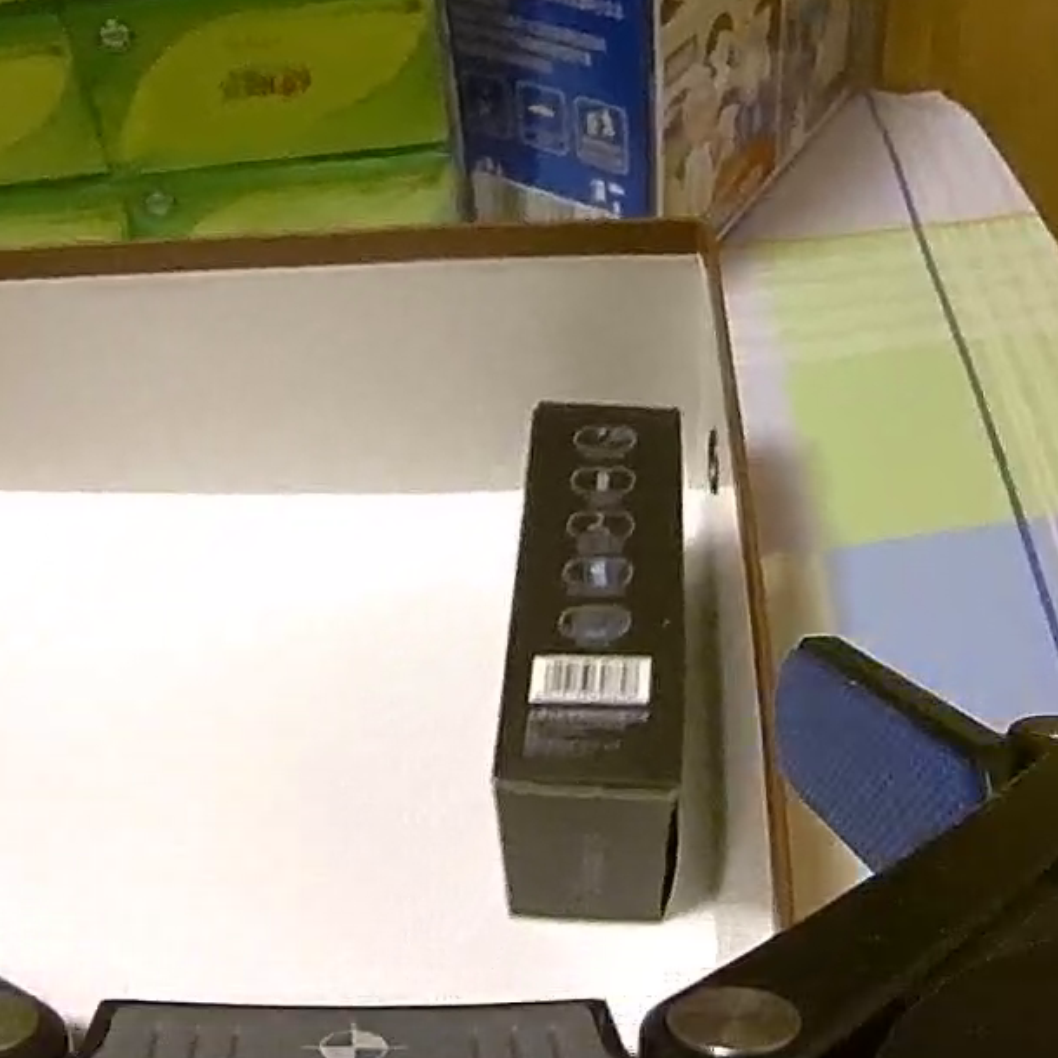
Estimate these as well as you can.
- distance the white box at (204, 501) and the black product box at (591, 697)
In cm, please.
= 20.7
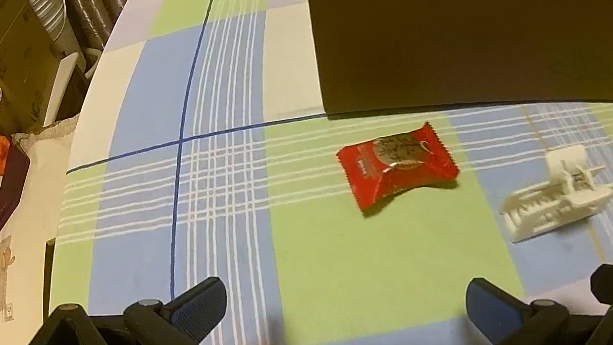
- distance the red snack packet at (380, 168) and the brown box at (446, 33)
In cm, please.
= 9.9
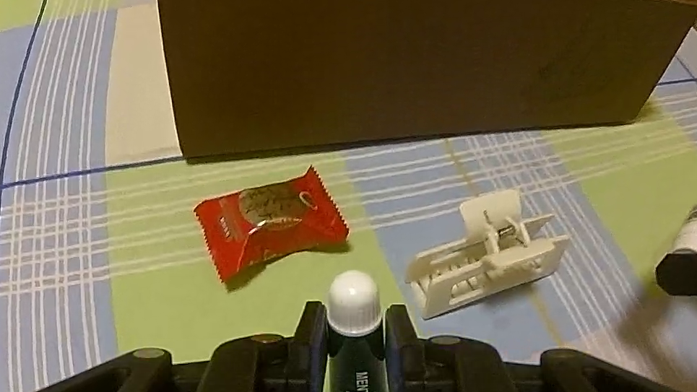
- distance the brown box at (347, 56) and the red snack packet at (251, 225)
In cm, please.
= 9.9
